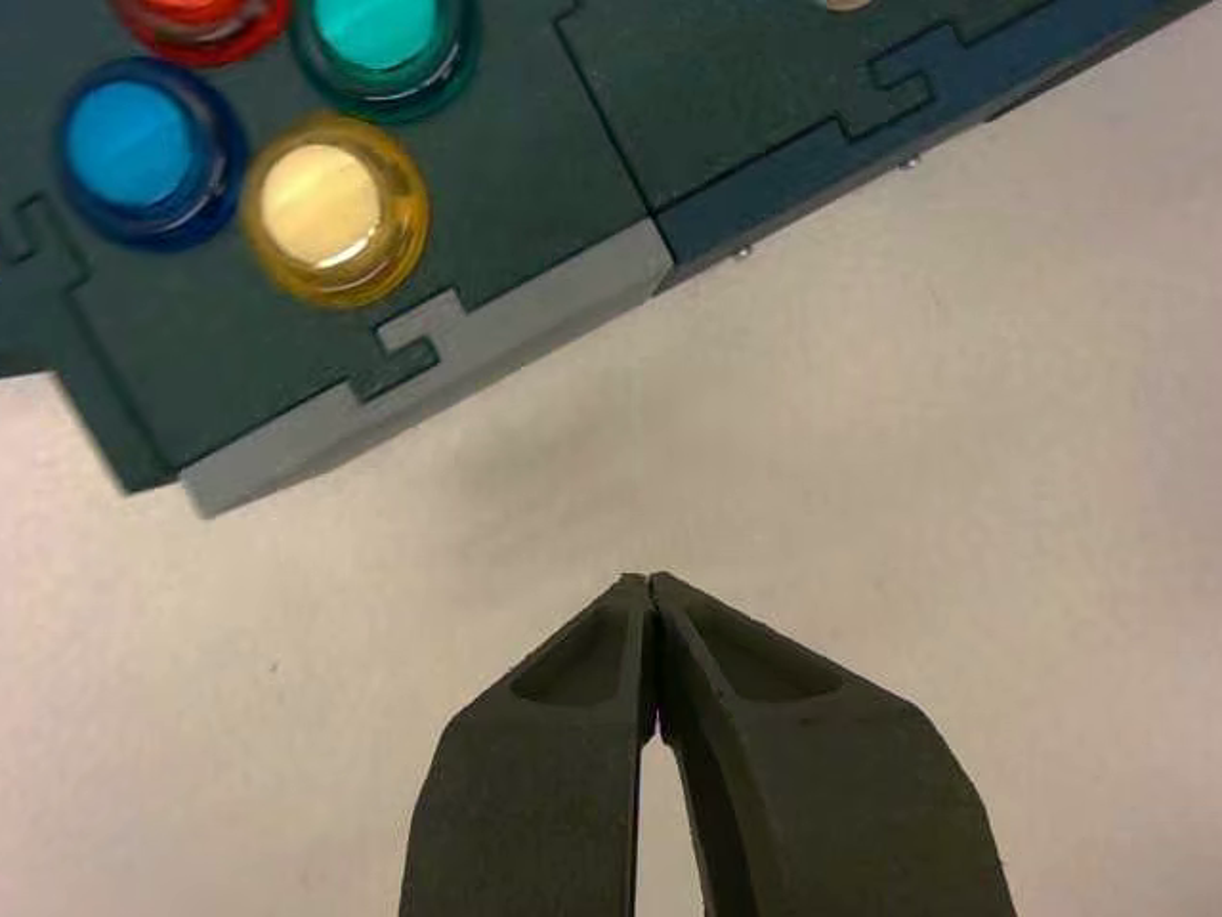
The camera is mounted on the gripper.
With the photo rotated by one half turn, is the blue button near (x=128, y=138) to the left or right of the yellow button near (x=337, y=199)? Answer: right
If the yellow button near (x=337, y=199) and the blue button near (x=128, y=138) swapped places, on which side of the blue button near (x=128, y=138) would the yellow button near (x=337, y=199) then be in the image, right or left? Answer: left
